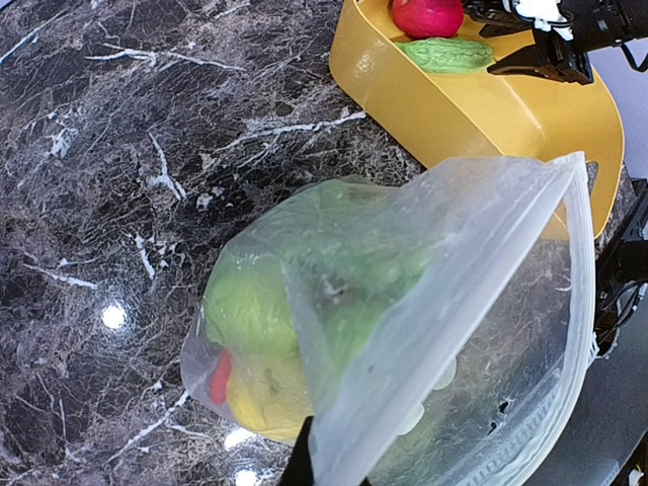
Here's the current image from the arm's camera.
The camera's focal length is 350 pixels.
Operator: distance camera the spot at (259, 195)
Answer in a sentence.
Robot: Its depth is about 29.7 cm.
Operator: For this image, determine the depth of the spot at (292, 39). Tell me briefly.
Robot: Approximately 31.0 cm.
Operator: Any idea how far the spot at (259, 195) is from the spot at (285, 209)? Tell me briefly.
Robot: Somewhere around 2.6 cm.
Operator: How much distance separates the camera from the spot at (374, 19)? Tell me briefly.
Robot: Somewhere near 32.0 cm.
